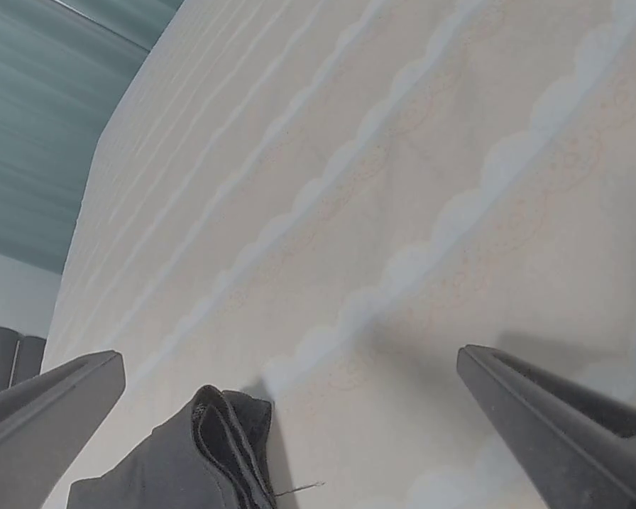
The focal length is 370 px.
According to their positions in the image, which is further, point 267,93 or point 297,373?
point 267,93

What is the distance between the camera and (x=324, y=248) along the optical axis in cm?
18.6

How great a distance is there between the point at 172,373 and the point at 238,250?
0.108 m

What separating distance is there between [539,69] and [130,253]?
43.5 centimetres

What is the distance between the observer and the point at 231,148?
0.971 feet

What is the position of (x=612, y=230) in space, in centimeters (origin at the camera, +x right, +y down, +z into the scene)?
(9.0, -0.3, 9.7)

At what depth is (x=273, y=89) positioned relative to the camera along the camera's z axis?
273 mm

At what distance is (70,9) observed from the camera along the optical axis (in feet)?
3.416

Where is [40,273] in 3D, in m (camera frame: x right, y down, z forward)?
(-1.744, 0.197, 1.982)

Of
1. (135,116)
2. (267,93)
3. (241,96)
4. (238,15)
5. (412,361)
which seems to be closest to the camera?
(412,361)

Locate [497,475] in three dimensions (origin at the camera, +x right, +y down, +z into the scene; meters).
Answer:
(0.055, 0.070, 0.104)

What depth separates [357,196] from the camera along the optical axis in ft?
0.587

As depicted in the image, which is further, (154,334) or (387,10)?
(154,334)

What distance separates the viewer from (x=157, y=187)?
415 millimetres

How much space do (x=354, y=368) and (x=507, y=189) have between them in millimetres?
91

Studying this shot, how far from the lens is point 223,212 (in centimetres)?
27.2

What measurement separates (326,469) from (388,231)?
0.341 feet

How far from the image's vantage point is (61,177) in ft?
5.350

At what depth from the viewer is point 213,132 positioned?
1.111 feet

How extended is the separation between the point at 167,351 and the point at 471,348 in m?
0.244

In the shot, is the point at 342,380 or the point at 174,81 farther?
the point at 174,81

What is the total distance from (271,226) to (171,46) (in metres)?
0.777

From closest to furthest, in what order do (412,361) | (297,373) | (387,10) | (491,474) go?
(491,474), (412,361), (297,373), (387,10)
